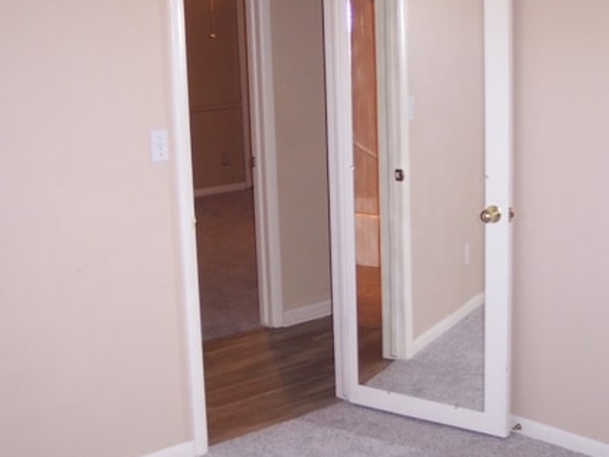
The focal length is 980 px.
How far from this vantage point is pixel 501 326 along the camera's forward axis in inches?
143

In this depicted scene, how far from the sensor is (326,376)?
4.44m

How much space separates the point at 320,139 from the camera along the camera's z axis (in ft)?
17.2

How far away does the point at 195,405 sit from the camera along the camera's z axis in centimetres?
366

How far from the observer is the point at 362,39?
3.78 meters

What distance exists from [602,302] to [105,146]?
1809 mm

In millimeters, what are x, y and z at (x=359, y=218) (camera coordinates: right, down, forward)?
(221, -41, 3930)

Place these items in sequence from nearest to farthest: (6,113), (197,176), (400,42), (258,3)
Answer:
(6,113)
(400,42)
(258,3)
(197,176)

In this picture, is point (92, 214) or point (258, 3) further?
point (258, 3)

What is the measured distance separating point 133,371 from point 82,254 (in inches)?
18.9

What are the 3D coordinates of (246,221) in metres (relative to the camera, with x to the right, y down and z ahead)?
(-0.48, -0.06, 8.10)

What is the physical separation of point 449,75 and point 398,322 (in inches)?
40.8

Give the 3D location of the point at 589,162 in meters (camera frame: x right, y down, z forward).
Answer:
(1.00, -0.23, 3.37)

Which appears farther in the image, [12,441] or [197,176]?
[197,176]

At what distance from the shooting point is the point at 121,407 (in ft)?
11.5

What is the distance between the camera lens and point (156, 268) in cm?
350

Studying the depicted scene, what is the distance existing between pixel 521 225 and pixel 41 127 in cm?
174

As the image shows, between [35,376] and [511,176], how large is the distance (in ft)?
5.92

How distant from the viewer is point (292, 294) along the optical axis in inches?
207

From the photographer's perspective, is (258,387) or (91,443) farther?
(258,387)

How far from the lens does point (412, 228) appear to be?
387 centimetres

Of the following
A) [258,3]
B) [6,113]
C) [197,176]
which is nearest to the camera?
[6,113]

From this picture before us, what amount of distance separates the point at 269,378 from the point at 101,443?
115cm
